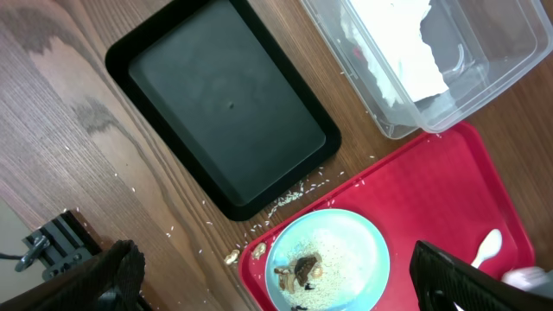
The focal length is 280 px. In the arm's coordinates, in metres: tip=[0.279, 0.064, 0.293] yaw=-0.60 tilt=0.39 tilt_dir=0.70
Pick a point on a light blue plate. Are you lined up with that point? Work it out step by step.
Light blue plate: pixel (352, 229)
Where the gripper would land: (253, 162)
Offset right in the image: about 0.149 m
Offset up in the image: about -0.102 m
Image right, in the arm's axes = (cos(yaw), sin(yaw)) = (cos(-0.60), sin(-0.60)) = (0.825, -0.565)
Image up, in the arm's axes = (-sin(yaw), cos(yaw)) = (0.565, 0.825)
Move = offset right * image right + offset up * image up = 0.149 * (0.825, -0.565) + (-0.102) * (0.565, 0.825) = (0.065, -0.168) m
Goal = tip + move = (0.279, 0.064) + (0.065, -0.168) = (0.344, -0.104) m
Length of the move = sqrt(0.065^2 + (-0.168)^2) = 0.180 m
Lined up (within 0.02 m)? 0.180 >= 0.02, so no
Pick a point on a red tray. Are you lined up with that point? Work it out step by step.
Red tray: pixel (430, 197)
Where the gripper would land: (253, 162)
Offset right in the image: about 0.274 m
Offset up in the image: about -0.056 m
Image right, in the arm's axes = (cos(yaw), sin(yaw)) = (cos(-0.60), sin(-0.60)) = (0.825, -0.565)
Image up, in the arm's axes = (-sin(yaw), cos(yaw)) = (0.565, 0.825)
Move = offset right * image right + offset up * image up = 0.274 * (0.825, -0.565) + (-0.056) * (0.565, 0.825) = (0.194, -0.201) m
Goal = tip + move = (0.279, 0.064) + (0.194, -0.201) = (0.473, -0.137) m
Length of the move = sqrt(0.194^2 + (-0.201)^2) = 0.279 m
Lined up (within 0.02 m)? 0.279 >= 0.02, so no
